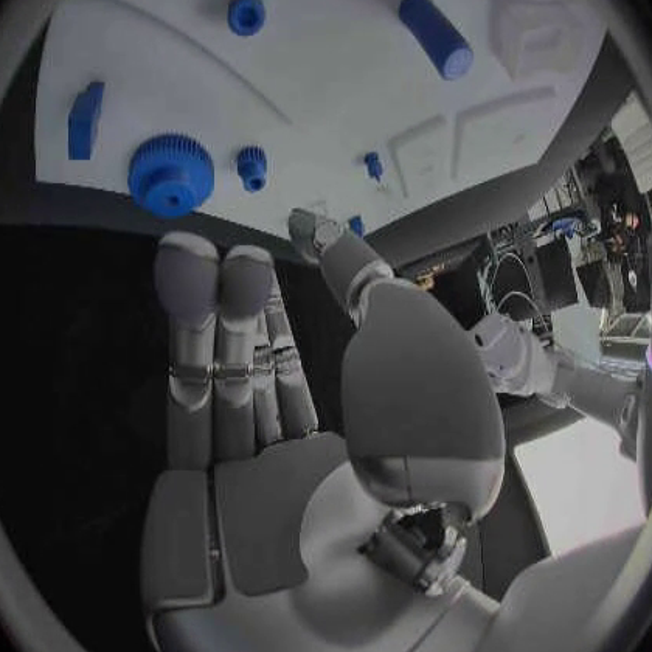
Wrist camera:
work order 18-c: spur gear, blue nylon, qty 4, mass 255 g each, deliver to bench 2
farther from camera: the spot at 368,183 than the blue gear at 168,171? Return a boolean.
true

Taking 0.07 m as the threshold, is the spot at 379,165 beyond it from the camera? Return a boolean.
true

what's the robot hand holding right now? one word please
nothing

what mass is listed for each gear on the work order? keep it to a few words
255 g each

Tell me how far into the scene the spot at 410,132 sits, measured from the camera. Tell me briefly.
From where the picture was taken, the spot at 410,132 is about 0.137 m away.

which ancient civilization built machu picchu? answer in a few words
the inca

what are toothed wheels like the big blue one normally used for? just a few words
passing on rotation in machines

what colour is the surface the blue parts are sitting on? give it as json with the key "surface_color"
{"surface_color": "white"}

